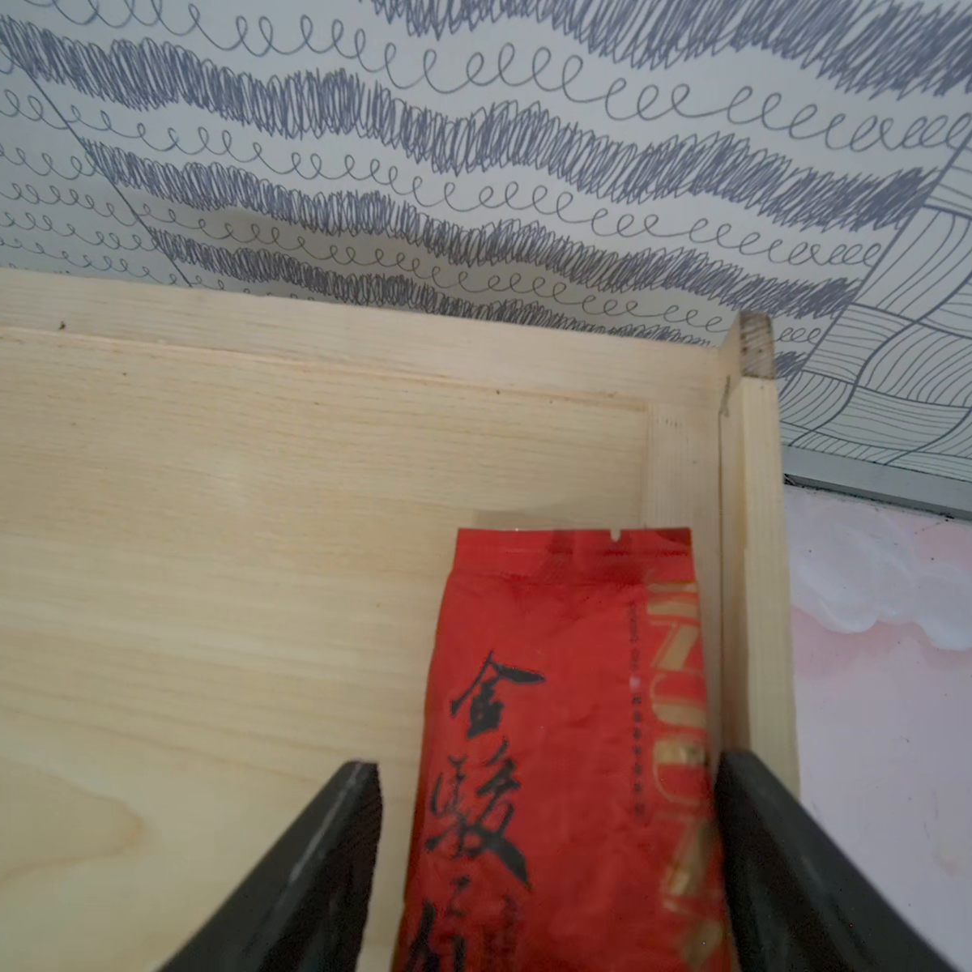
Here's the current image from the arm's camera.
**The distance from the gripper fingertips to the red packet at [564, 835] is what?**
1.0 cm

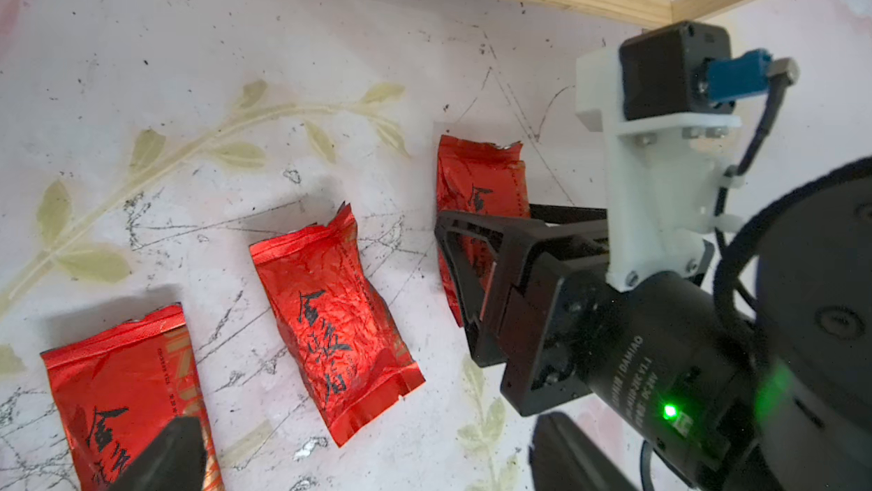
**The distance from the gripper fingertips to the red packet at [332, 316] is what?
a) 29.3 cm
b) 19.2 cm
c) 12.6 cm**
c) 12.6 cm

